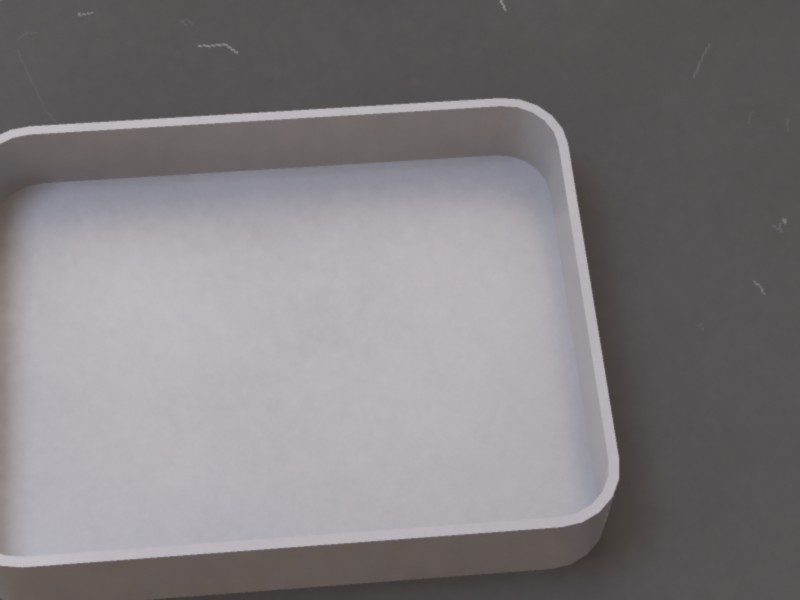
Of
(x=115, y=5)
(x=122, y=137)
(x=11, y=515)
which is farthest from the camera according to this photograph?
(x=115, y=5)

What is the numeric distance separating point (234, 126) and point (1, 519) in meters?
0.101

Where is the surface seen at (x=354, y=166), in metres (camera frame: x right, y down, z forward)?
(-0.011, -0.031, 0.427)

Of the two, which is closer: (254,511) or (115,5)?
(254,511)

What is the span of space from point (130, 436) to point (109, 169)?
0.067m

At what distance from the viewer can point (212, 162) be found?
422 millimetres

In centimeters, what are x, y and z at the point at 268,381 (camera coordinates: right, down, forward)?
(-2.9, 1.8, 39.9)

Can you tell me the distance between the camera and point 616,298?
41.4 centimetres

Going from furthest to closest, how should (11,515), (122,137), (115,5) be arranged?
1. (115,5)
2. (122,137)
3. (11,515)

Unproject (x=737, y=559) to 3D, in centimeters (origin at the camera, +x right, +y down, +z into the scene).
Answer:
(7.1, 5.5, 38.3)

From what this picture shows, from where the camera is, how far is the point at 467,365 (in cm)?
40.2

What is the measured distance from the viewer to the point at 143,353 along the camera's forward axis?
401 millimetres

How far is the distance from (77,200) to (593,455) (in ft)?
0.438

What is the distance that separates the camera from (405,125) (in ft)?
1.364

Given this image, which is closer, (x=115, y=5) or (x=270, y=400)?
(x=270, y=400)

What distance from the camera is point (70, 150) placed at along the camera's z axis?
412mm

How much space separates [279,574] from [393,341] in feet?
0.204

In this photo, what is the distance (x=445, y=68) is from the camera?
0.446 meters

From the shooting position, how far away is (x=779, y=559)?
0.384m

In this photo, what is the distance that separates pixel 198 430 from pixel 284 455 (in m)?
0.020

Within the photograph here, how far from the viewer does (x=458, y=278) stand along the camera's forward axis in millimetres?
413

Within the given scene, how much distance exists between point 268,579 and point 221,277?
75 millimetres
